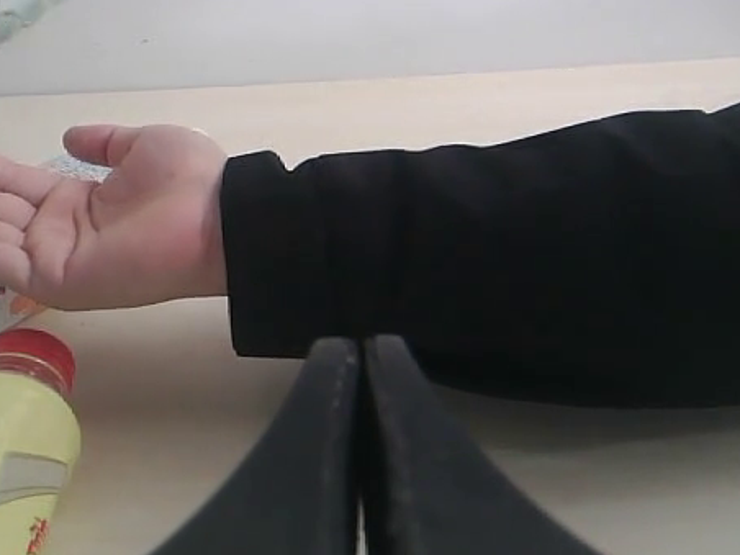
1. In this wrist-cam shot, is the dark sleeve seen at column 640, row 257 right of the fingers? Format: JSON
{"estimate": true}
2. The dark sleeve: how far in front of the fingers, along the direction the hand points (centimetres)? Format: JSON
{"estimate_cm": 15.7}
